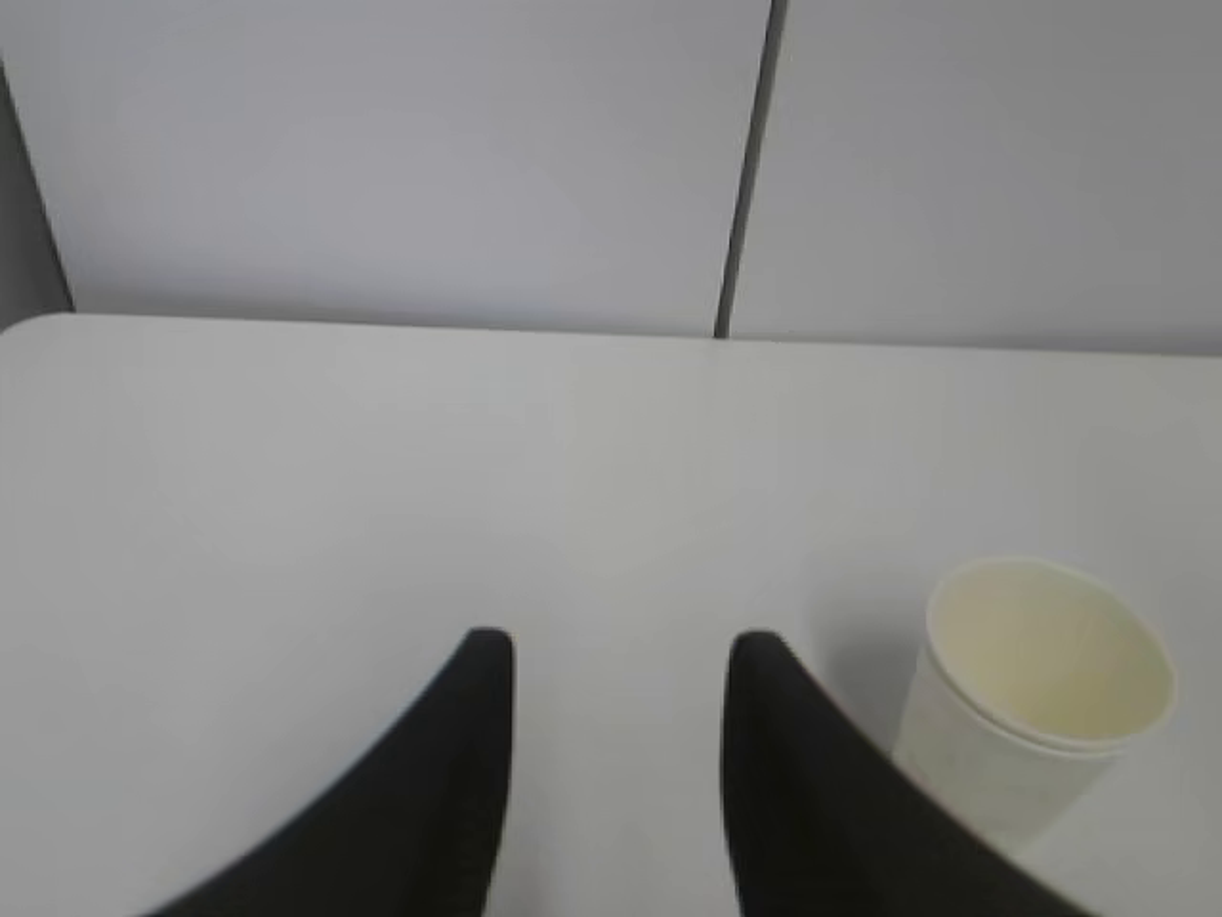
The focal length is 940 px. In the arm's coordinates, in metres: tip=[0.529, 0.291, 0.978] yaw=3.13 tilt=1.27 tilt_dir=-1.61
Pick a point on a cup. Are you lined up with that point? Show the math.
Cup: at (1041, 690)
Where the gripper would land, going straight down: below the image
Error right in the image ≈ 0.154 m
Error up in the image ≈ 0.120 m
Image right, in the arm's axes = (cos(yaw), sin(yaw)) = (cos(3.13), sin(3.13)) = (-1.000, 0.012)
Image up, in the arm's axes = (-sin(yaw), cos(yaw)) = (-0.012, -1.000)
Move = error right × image right + error up × image up = 0.154 × (-1.000, 0.012) + 0.120 × (-0.012, -1.000) = (-0.155, -0.118) m
Target = tip + move = (0.529, 0.291) + (-0.155, -0.118) = (0.374, 0.173) m
Distance to move = √((-0.155)² + (-0.118)²) = 0.195 m
Lined up (within 0.02 m)? 0.195 ≥ 0.02, so no
